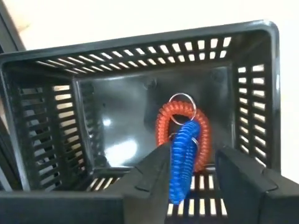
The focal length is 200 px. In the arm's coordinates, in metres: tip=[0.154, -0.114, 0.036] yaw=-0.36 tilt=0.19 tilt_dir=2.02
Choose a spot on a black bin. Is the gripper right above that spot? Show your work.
Black bin: pixel (130, 46)
Where the gripper would land: (196, 131)
Offset right in the image: about -0.033 m
Offset up in the image: about 0.055 m
Image right, in the arm's axes = (cos(yaw), sin(yaw)) = (cos(-0.36), sin(-0.36)) = (0.936, -0.352)
Image up, in the arm's axes = (-sin(yaw), cos(yaw)) = (0.352, 0.936)
Move = offset right * image right + offset up * image up = -0.033 * (0.936, -0.352) + 0.055 * (0.352, 0.936) = (-0.012, 0.063) m
Goal = tip + move = (0.154, -0.114) + (-0.012, 0.063) = (0.142, -0.051) m
Distance to move = sqrt((-0.012)^2 + 0.063^2) = 0.064 m
Lined up (within 0.02 m)? 0.064 >= 0.02, so no
